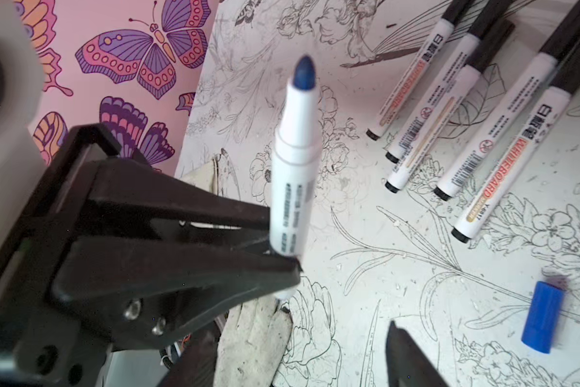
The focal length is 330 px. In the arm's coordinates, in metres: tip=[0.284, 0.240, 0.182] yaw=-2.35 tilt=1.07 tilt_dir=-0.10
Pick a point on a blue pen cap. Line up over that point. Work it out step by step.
Blue pen cap: pixel (546, 296)
Going straight down, the gripper lands at: (510, 310)
Offset right in the picture ≈ 0.023 m
Offset up in the picture ≈ 0.009 m
Picture right, in the arm's axes = (cos(yaw), sin(yaw)) = (cos(-2.35), sin(-2.35)) = (-0.703, -0.711)
Picture up, in the arm's axes = (-sin(yaw), cos(yaw)) = (0.711, -0.703)
Move = offset right × picture right + offset up × picture up = 0.023 × (-0.703, -0.711) + 0.009 × (0.711, -0.703) = (-0.010, -0.023) m
Target = tip + move = (0.284, 0.240) + (-0.010, -0.023) = (0.274, 0.217) m
Distance to move = √((-0.010)² + (-0.023)²) = 0.025 m
Already lined up (within 0.02 m)? 0.025 ≥ 0.02, so no
